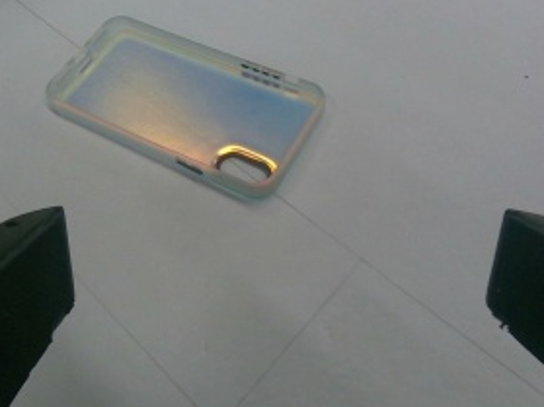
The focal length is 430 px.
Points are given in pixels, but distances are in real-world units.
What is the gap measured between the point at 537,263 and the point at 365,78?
0.178 m

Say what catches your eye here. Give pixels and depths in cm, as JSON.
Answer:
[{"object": "case", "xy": [186, 106], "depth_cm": 23.5}]

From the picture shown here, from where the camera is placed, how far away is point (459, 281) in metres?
0.190

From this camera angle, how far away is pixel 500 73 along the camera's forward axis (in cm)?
24.2

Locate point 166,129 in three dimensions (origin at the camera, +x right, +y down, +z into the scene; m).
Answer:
(-0.058, -0.041, 0.228)

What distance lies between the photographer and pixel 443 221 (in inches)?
7.97

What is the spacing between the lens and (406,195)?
0.208m

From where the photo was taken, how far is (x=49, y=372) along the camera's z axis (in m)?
0.172

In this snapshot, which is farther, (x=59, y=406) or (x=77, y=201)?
(x=77, y=201)

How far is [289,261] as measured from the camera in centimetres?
19.4

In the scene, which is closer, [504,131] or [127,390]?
[127,390]

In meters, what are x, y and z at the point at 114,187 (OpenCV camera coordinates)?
(-0.081, -0.008, 0.212)

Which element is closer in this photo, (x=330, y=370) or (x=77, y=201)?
(x=330, y=370)

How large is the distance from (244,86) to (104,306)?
0.458ft

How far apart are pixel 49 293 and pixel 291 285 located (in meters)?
0.123

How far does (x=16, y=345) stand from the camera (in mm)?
69

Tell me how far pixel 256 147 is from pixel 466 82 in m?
0.122

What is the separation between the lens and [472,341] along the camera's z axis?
0.178 m
